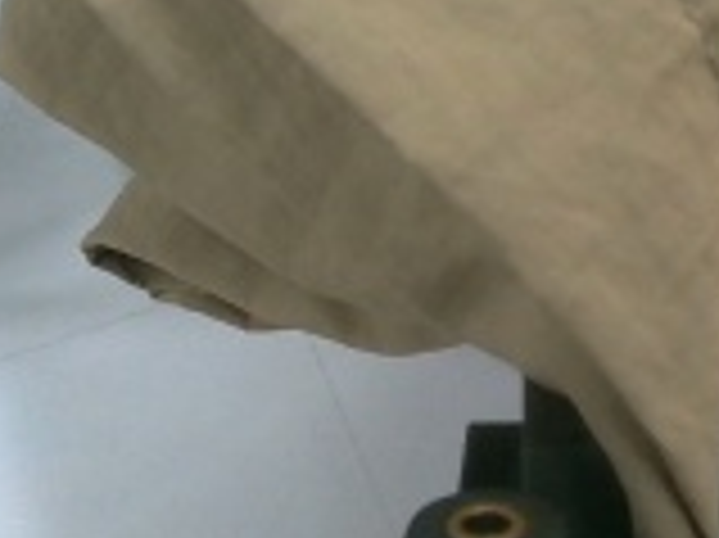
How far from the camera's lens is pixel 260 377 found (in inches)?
10.77

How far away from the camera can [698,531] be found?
73 millimetres

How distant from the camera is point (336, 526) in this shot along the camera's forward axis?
23.8 centimetres

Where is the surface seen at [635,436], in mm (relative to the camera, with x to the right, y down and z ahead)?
(22, 13, 75)

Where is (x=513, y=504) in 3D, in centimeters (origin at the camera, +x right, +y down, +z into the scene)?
(1.2, 1.8, 7.2)

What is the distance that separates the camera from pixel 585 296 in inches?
2.84

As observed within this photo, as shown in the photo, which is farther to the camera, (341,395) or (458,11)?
(341,395)

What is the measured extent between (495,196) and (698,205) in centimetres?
1.6

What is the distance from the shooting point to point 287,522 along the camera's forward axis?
0.241 m

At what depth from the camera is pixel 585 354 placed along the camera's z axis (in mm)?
73

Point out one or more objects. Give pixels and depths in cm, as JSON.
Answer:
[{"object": "fabric", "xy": [680, 61], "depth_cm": 7.4}]

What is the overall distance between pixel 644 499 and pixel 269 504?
18.1cm

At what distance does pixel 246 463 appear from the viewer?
25.5cm

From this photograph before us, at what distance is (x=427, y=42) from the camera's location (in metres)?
0.076

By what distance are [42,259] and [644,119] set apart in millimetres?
270

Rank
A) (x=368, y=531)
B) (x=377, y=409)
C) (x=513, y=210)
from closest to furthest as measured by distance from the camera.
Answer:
1. (x=513, y=210)
2. (x=368, y=531)
3. (x=377, y=409)

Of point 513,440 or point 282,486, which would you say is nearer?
point 513,440

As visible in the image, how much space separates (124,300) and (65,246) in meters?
0.033
